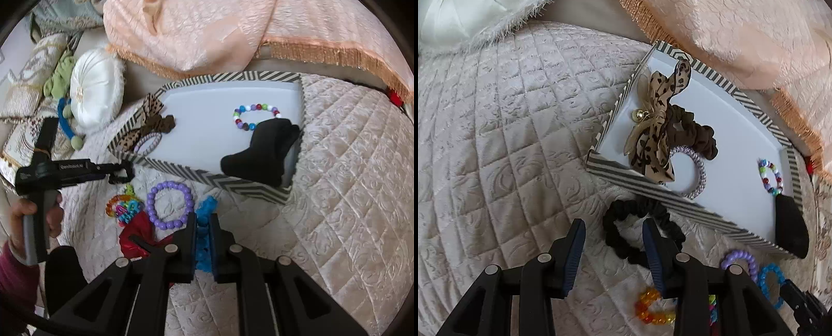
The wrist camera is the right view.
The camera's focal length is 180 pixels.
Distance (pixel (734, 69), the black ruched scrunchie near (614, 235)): 13.4 inches
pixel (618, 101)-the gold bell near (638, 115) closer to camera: Pixel (618, 101)
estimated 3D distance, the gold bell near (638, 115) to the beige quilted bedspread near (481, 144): 6.1 inches
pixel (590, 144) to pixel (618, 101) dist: 1.8 inches
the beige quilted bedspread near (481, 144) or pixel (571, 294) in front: Pixel (571, 294)
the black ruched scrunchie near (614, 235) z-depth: 5.0 inches
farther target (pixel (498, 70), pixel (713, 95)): Pixel (713, 95)
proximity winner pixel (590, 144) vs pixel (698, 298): Pixel (698, 298)
